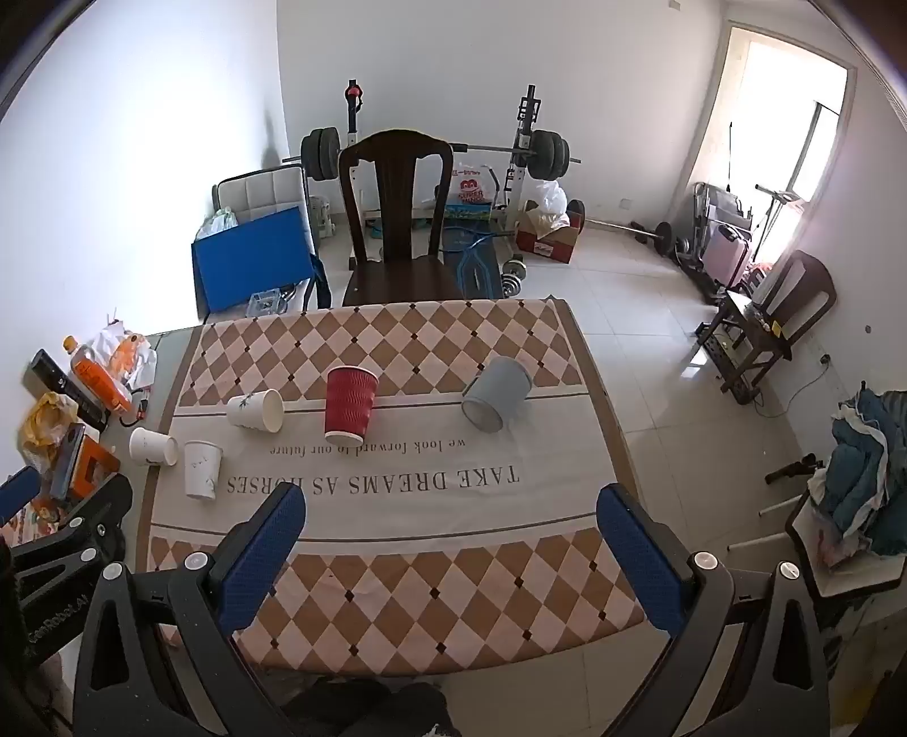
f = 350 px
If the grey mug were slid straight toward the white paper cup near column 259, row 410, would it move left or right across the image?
left
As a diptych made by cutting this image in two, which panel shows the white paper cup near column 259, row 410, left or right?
left
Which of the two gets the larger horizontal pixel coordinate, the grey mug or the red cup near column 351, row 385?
the grey mug
